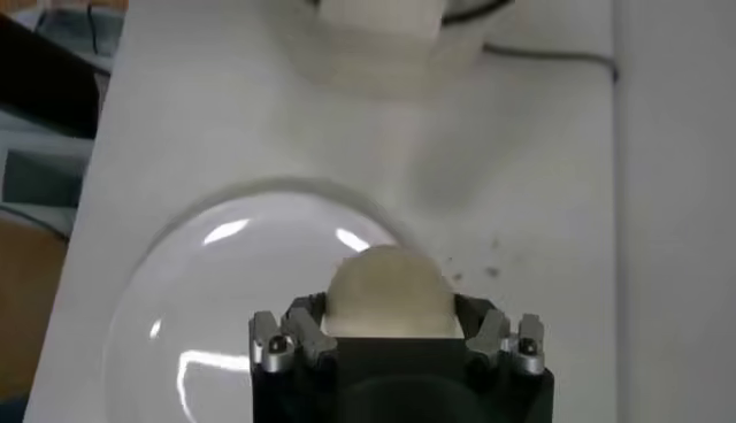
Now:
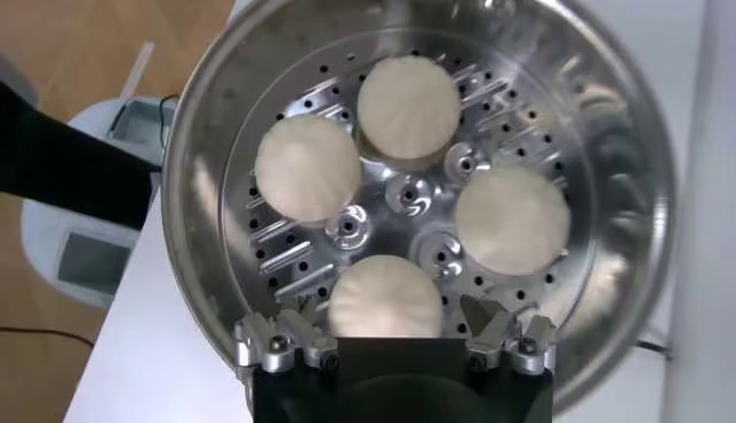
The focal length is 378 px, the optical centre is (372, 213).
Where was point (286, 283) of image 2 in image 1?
out of view
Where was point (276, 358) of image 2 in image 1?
moved
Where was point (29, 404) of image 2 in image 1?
out of view
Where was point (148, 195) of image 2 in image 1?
[97, 101]
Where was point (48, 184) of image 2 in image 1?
out of view
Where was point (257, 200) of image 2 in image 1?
out of view
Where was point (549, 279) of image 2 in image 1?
out of view
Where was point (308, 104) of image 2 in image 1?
out of view
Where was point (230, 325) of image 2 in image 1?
out of view
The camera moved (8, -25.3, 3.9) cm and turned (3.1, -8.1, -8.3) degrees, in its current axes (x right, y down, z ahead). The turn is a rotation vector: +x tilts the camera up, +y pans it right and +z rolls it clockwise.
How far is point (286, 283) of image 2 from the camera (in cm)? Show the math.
In image 1: out of view, so can't triangulate
Depth ≈ 27.6 cm
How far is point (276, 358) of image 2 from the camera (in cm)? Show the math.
In image 1: it moved, so can't triangulate
Depth ≈ 14.2 cm
